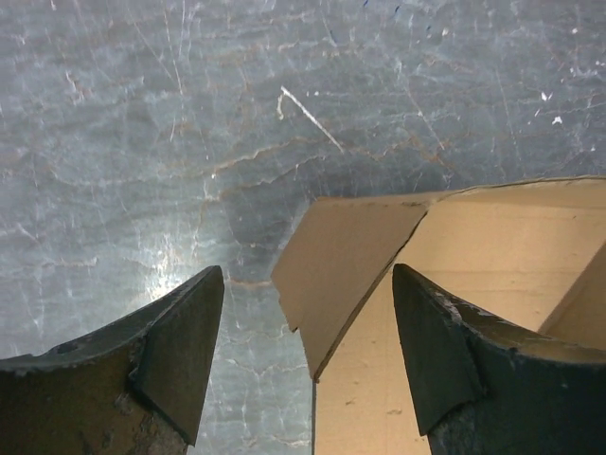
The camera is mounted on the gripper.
[INFO] true distance pixel (x=412, y=253) to pixel (x=169, y=36) (inches): 9.7
[INFO] distance camera to pixel (x=10, y=222) (inches): 9.6
[INFO] lens-to-pixel (x=44, y=241) distance (inches): 9.7
[INFO] camera depth of pixel (x=126, y=280) (inches): 10.1
[INFO] pixel (x=26, y=45) depth estimate (inches): 9.9
